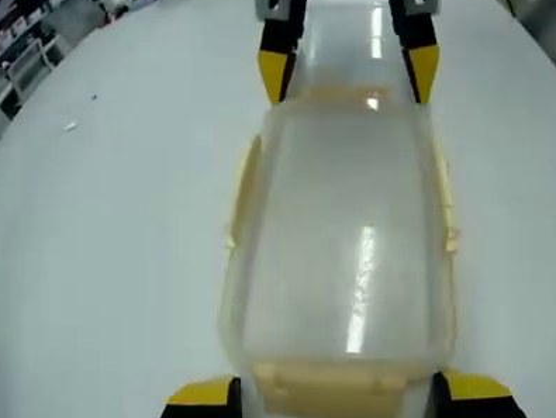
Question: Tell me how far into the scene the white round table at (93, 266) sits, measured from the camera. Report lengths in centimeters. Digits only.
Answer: 18.9

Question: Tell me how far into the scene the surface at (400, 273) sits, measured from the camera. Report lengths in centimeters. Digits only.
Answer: 13.4

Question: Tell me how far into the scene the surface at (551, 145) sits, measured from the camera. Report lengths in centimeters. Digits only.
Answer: 14.9

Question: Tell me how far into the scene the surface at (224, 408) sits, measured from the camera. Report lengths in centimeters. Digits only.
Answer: 7.8

